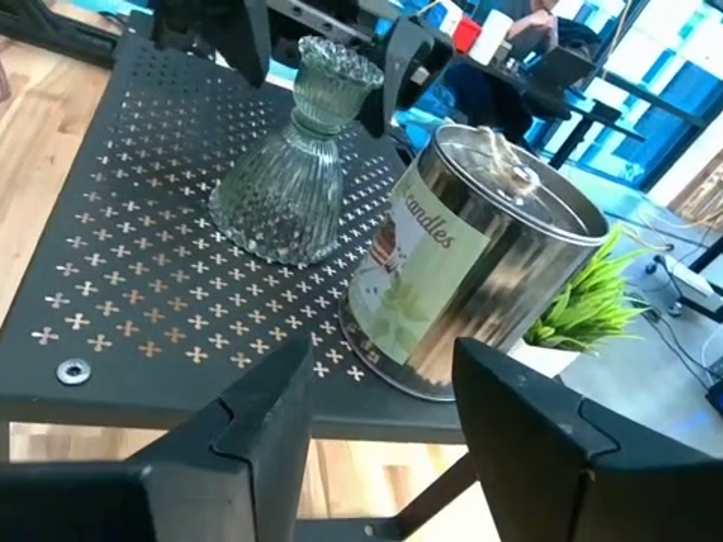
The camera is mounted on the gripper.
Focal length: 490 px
[request] Tell me the distance from the viewpoint to the rack at (140, 301). Give it in m. No need to be exact.
[reply] Its depth is about 0.2 m.
[request] Tell me the distance from the viewpoint to the spot at (701, 255). Give it in m. No need to be exact.
[reply] Its depth is about 3.7 m.
[request] Tell me the distance from the viewpoint to the spot at (348, 291). Give it in m. No need to be exact.
[reply] Its depth is about 0.2 m.
[request] Tell me the distance from the viewpoint to the spot at (681, 76). Give it in m. No need to be exact.
[reply] Its depth is about 3.8 m.
[request] Tell me the distance from the viewpoint to the spot at (113, 262). Give it in m. No need to be exact.
[reply] Its depth is about 0.2 m.
[request] Tell me the distance from the viewpoint to the spot at (658, 386). Give it in m. No need to be exact.
[reply] Its depth is about 2.4 m.
